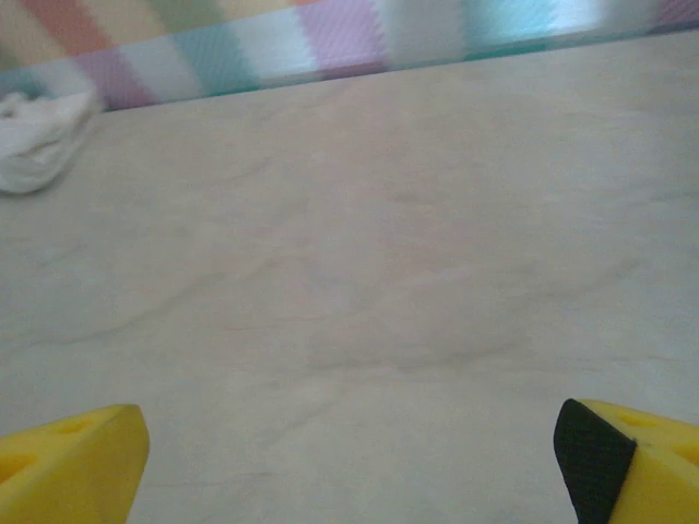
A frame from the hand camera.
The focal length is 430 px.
Q: How much distance separates the camera from pixel (504, 366) (m)?
A: The depth is 0.284 m.
Q: How far do you reckon pixel (213, 352) is from pixel (293, 151) (m)?
A: approx 0.227 m
Q: What distance separates pixel (293, 151) from the camera (m)?
A: 0.461 m, roughly.
Q: Pixel (213, 352) — depth (m)?
A: Somewhere near 0.361 m.
Q: Pixel (50, 381): more than 0.86 m from the lens or not? Answer yes or no.
A: No
